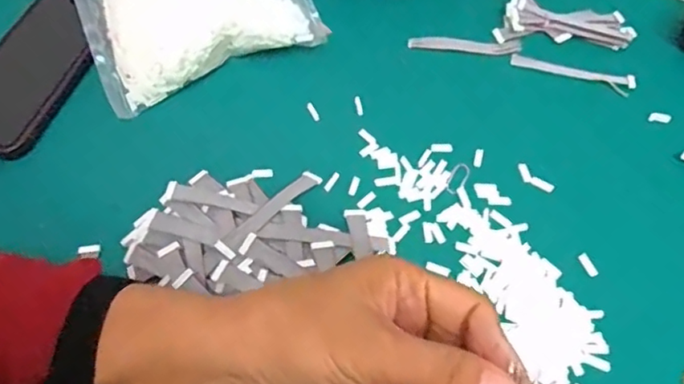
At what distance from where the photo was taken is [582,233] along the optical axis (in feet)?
1.240

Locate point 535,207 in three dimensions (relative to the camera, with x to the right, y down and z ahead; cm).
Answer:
(12.4, 0.9, 38.8)

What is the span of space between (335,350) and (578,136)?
280 millimetres

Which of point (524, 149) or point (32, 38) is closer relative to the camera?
point (524, 149)

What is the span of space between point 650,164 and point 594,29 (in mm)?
129

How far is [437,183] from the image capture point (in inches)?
15.53

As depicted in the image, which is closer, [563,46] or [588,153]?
[588,153]

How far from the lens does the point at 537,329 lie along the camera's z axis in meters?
0.339

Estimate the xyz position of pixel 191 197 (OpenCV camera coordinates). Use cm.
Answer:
(-9.3, 0.3, 35.6)

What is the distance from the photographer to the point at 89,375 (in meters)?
0.235

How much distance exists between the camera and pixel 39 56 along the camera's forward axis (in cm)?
69.6

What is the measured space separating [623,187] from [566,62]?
0.379 feet

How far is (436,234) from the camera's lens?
0.375m

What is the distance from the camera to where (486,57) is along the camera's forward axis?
18.16 inches

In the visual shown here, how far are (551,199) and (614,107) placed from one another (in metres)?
0.097

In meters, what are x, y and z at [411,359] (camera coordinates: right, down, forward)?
(0.024, 0.060, 0.215)

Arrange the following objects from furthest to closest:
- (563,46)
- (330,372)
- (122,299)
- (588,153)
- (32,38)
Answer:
(32,38), (563,46), (588,153), (122,299), (330,372)

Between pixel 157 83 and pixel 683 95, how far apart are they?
14.91 inches

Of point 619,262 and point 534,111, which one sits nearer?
point 619,262

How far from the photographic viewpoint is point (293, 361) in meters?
0.216

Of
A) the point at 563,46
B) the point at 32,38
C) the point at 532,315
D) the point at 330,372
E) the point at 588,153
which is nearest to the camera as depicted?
the point at 330,372

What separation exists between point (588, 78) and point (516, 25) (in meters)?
0.069

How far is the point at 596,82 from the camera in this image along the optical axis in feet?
1.465
